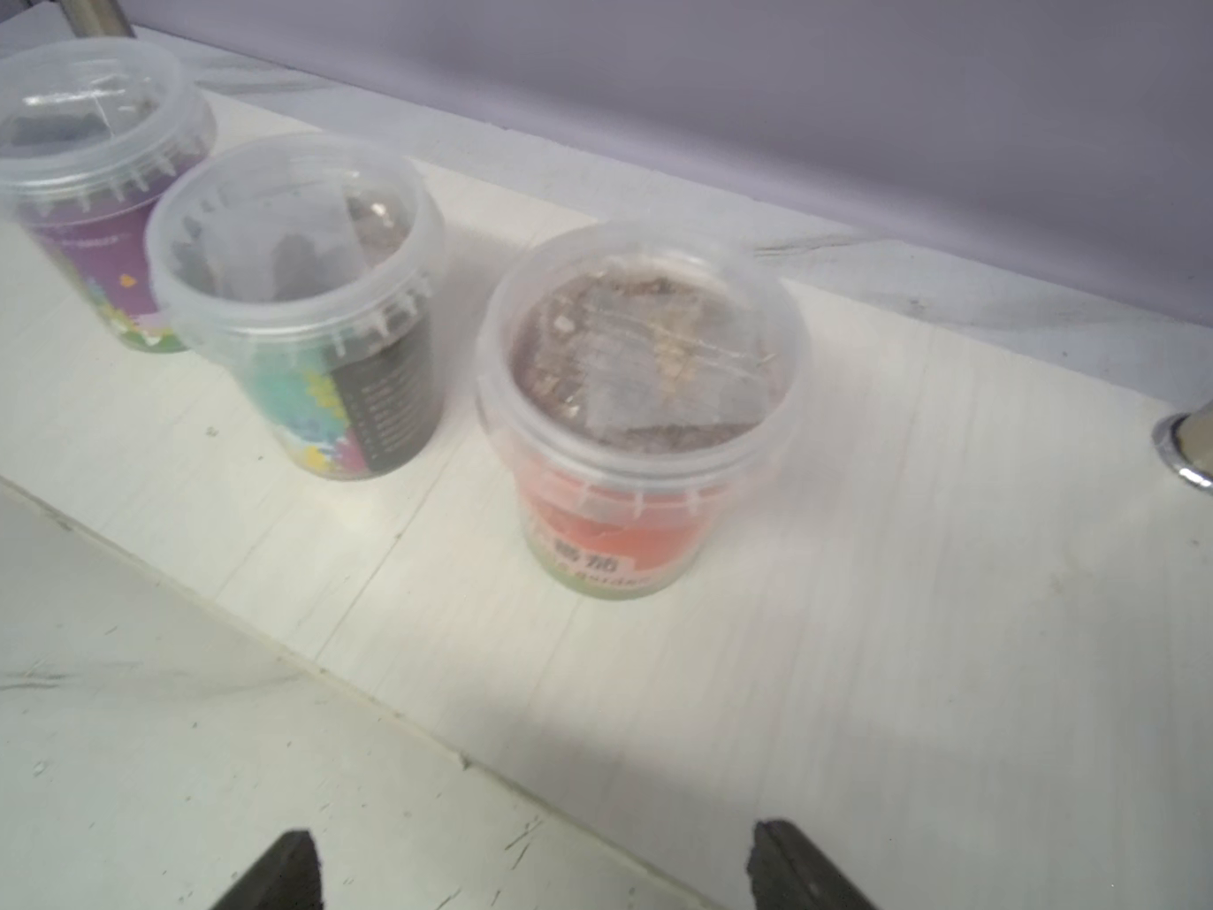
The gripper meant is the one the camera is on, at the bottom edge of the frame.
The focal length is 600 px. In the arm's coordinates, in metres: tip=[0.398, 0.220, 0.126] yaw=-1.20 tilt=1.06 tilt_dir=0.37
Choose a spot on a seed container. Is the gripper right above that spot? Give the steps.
Seed container: pixel (638, 415)
Going straight down, the gripper lands at: (535, 902)
Offset right in the image ≈ 0.021 m
Offset up in the image ≈ 0.072 m
Image right, in the arm's axes = (cos(yaw), sin(yaw)) = (cos(-1.20), sin(-1.20)) = (0.362, -0.932)
Image up, in the arm's axes = (-sin(yaw), cos(yaw)) = (0.932, 0.362)
Move = offset right × image right + offset up × image up = 0.021 × (0.362, -0.932) + 0.072 × (0.932, 0.362) = (0.075, 0.006) m
Goal = tip + move = (0.398, 0.220) + (0.075, 0.006) = (0.473, 0.226) m
Length of the move = √(0.075² + 0.006²) = 0.075 m
Lined up (within 0.02 m)? 0.075 ≥ 0.02, so no
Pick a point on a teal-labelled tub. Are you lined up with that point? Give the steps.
Teal-labelled tub: pixel (300, 303)
Going straight down, the gripper lands at: (535, 902)
Offset right in the image ≈ -0.050 m
Offset up in the image ≈ 0.094 m
Image right, in the arm's axes = (cos(yaw), sin(yaw)) = (cos(-1.20), sin(-1.20)) = (0.362, -0.932)
Image up, in the arm's axes = (-sin(yaw), cos(yaw)) = (0.932, 0.362)
Move = offset right × image right + offset up × image up = -0.050 × (0.362, -0.932) + 0.094 × (0.932, 0.362) = (0.070, 0.081) m
Goal = tip + move = (0.398, 0.220) + (0.070, 0.081) = (0.468, 0.301) m
Length of the move = √(0.070² + 0.081²) = 0.107 m
Lined up (within 0.02 m)? 0.107 ≥ 0.02, so no
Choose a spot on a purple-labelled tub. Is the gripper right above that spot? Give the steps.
Purple-labelled tub: pixel (79, 156)
Going straight down, the gripper lands at: (535, 902)
Offset right in the image ≈ -0.119 m
Offset up in the image ≈ 0.146 m
Image right, in the arm's axes = (cos(yaw), sin(yaw)) = (cos(-1.20), sin(-1.20)) = (0.362, -0.932)
Image up, in the arm's axes = (-sin(yaw), cos(yaw)) = (0.932, 0.362)
Move = offset right × image right + offset up × image up = -0.119 × (0.362, -0.932) + 0.146 × (0.932, 0.362) = (0.093, 0.164) m
Goal = tip + move = (0.398, 0.220) + (0.093, 0.164) = (0.491, 0.384) m
Length of the move = √(0.093² + 0.164²) = 0.189 m
Lined up (within 0.02 m)? 0.189 ≥ 0.02, so no
